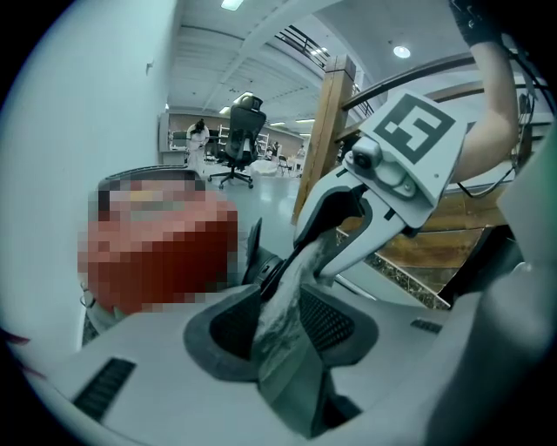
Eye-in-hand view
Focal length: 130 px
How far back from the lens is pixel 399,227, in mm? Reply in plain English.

Pixel 399,227 sits 91 mm from the camera.

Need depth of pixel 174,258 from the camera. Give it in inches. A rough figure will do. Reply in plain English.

The range from the camera to pixel 174,258 is 3 in.

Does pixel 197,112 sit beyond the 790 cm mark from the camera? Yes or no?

No.

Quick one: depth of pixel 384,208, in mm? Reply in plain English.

Pixel 384,208 is at a depth of 103 mm.

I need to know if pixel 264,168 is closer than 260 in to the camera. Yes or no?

Yes.

